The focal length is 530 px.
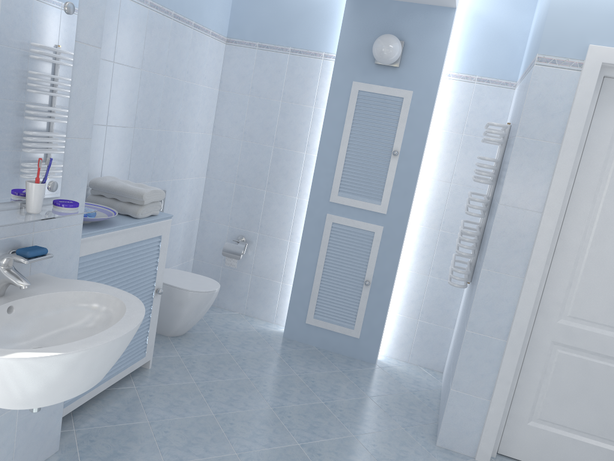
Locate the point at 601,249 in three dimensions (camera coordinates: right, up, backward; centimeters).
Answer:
(145, -9, -261)

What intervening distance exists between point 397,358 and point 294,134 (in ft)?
5.92

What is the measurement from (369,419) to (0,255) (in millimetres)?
2092

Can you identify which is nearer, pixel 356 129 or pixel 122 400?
pixel 122 400

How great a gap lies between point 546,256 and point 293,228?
1.90 meters

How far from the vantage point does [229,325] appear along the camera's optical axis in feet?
12.9

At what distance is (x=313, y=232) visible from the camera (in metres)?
3.74

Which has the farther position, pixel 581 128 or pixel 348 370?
pixel 348 370

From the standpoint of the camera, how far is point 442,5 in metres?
3.29

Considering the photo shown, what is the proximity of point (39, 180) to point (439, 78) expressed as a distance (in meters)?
2.47

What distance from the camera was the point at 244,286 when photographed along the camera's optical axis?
4.16 m

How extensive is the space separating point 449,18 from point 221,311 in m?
2.64

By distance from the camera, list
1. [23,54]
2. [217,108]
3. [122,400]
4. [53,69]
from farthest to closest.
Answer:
[217,108], [122,400], [53,69], [23,54]

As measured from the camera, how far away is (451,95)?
3.54 meters

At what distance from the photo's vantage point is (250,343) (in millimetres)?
3703

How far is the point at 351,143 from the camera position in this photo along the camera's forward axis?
3575 millimetres

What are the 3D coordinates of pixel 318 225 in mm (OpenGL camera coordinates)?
(78, 31, -3720)

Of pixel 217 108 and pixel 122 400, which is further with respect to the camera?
pixel 217 108

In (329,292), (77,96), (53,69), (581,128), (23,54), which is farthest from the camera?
(329,292)

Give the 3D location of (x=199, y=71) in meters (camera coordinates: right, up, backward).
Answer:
(-0.74, 1.10, -3.67)

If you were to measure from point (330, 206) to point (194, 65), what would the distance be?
132cm

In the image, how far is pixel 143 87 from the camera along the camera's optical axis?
310cm

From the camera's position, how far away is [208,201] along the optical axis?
4153 millimetres
